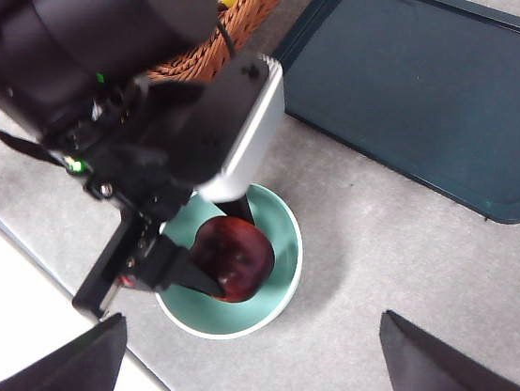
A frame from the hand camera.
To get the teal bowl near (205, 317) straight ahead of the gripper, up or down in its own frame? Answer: Down
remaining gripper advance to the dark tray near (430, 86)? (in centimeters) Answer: 27.3 centimeters
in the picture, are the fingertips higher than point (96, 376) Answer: Yes
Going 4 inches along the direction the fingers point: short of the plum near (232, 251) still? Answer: Yes
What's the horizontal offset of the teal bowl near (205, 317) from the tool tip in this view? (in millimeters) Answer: Left: 37 millimeters
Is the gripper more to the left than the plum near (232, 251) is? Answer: No
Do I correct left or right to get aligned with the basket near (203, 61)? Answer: Left
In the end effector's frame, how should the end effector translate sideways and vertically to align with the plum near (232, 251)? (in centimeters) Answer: Left: 1.5 centimeters, down: 4.6 centimeters
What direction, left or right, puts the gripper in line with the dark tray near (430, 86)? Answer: Right
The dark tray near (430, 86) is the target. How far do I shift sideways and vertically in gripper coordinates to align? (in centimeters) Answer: Right: 14.9 centimeters, up: 5.0 centimeters
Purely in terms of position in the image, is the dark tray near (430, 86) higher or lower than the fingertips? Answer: Higher
